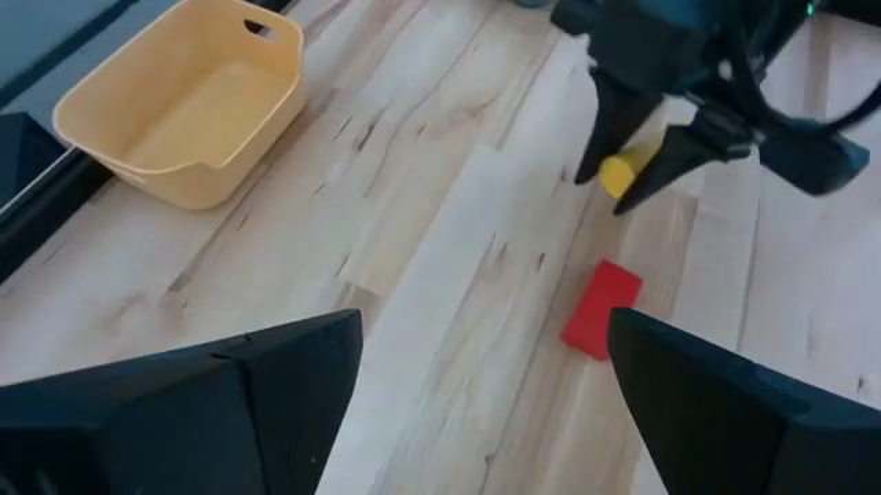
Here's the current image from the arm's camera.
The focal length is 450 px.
Prompt: For the shortest reach from an image edge to the red block at <613, 288>, should the arm enter from the left or right edge?
1) right 2) left
Response: 1)

Prompt: Scanning sideways across the image, starting from which edge, left or right, would the red block at <613, 288> turn up sooner?
1) left 2) right
Response: 2)

